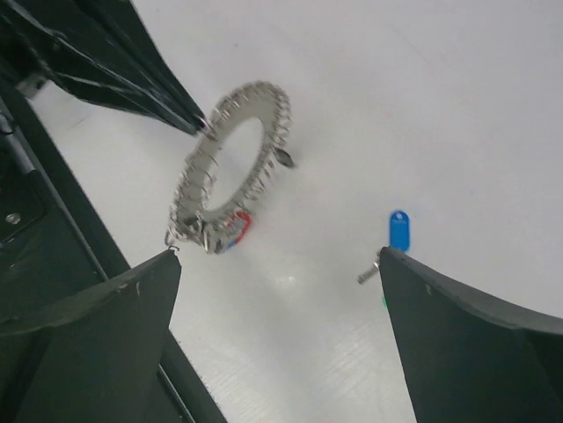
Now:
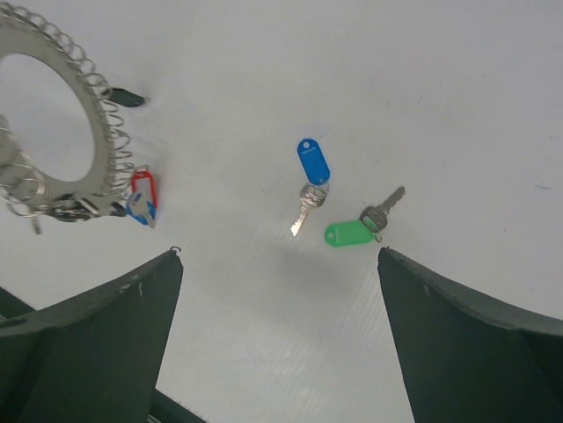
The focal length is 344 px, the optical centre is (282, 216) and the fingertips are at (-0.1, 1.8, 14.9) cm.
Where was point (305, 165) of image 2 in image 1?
[392, 231]
